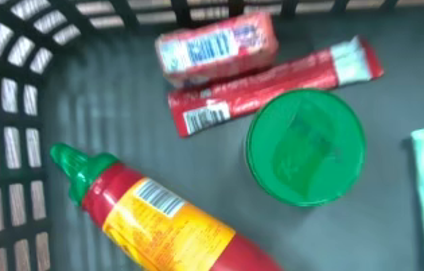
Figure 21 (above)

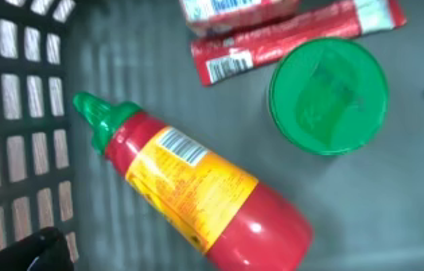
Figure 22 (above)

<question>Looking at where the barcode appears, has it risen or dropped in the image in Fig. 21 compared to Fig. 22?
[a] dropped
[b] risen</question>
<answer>a</answer>
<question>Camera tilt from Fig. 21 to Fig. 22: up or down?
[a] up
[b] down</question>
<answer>b</answer>
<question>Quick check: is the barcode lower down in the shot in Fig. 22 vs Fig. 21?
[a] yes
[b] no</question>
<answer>b</answer>
